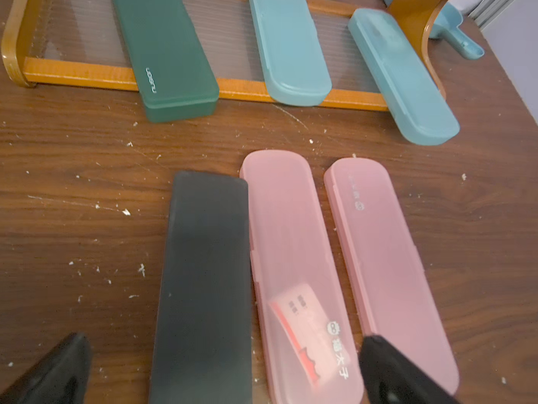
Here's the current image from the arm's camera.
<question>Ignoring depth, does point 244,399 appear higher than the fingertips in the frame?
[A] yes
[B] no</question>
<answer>B</answer>
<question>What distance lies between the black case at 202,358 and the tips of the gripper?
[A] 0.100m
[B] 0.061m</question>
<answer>A</answer>
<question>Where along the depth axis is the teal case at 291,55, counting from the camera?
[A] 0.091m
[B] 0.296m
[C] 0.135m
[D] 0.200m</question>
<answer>B</answer>
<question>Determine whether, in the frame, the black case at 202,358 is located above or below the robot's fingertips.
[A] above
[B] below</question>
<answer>B</answer>
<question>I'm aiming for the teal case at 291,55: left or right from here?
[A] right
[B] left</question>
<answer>A</answer>
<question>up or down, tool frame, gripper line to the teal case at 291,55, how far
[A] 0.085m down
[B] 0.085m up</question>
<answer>B</answer>
